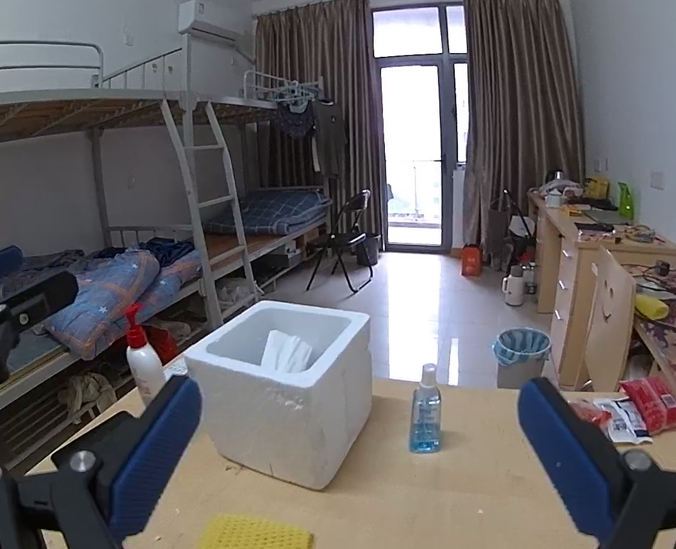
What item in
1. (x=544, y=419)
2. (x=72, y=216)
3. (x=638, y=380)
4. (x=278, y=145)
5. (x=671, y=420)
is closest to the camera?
(x=544, y=419)

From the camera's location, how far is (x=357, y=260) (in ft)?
11.763

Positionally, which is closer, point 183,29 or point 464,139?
point 183,29

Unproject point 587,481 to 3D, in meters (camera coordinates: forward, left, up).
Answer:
(0.062, -0.055, -0.047)

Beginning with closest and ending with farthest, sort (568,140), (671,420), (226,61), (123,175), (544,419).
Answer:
(544,419), (671,420), (123,175), (568,140), (226,61)

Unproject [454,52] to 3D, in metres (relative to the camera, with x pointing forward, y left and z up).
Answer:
(3.199, -1.125, 2.192)

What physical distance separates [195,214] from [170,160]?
151.1 centimetres

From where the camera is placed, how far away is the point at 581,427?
7.5cm

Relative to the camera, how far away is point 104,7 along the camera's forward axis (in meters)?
1.969

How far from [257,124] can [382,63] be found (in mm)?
1514

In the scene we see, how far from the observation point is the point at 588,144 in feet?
8.798

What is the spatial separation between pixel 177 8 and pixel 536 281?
381.7 cm

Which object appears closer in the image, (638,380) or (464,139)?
(638,380)

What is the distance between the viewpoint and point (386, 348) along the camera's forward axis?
2.170 meters

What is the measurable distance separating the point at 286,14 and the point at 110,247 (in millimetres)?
3095

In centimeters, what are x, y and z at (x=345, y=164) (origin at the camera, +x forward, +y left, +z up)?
(375.7, -6.6, 110.6)

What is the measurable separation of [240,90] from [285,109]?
129.8 cm

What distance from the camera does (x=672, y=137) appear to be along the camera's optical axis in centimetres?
121.3

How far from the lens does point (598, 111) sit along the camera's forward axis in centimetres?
232.3

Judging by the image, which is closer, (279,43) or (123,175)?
(123,175)

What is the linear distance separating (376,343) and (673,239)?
1.741 meters

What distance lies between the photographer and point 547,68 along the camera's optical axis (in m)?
2.763

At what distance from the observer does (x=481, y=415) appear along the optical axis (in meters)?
0.508
